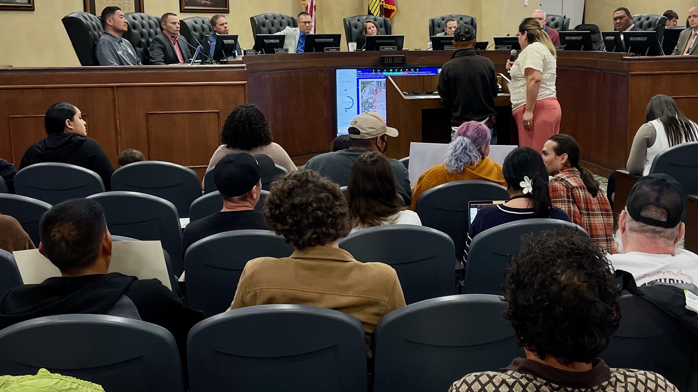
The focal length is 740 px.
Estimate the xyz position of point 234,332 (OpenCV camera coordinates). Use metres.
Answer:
(-0.26, 0.31, 1.70)

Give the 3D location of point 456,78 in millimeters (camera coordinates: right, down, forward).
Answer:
(883, -972, 6156)

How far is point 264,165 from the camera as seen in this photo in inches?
149

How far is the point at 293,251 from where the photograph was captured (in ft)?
7.43

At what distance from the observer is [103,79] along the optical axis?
584 cm

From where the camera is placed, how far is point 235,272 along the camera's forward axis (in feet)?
8.05

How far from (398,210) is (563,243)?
154cm

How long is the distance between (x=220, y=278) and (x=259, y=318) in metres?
0.81

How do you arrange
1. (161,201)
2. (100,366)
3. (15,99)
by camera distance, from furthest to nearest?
1. (15,99)
2. (161,201)
3. (100,366)

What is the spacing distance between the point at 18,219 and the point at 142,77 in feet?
9.84

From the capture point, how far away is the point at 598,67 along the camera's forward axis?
713cm

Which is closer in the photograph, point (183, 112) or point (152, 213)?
point (152, 213)

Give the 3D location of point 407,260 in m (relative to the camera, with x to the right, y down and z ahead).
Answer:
(0.19, 0.21, 2.48)

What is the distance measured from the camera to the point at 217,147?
20.2 feet

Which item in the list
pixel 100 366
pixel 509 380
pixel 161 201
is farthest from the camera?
pixel 161 201

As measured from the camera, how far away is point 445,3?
12085 mm

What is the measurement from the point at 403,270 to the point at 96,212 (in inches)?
40.5

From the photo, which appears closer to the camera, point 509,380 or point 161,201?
point 509,380

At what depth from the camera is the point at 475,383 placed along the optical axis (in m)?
1.20

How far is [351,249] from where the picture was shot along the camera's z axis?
2.40 meters

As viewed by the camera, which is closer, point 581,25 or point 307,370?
point 307,370

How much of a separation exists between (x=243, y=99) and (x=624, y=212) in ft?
14.0

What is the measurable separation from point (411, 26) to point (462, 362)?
36.3 ft
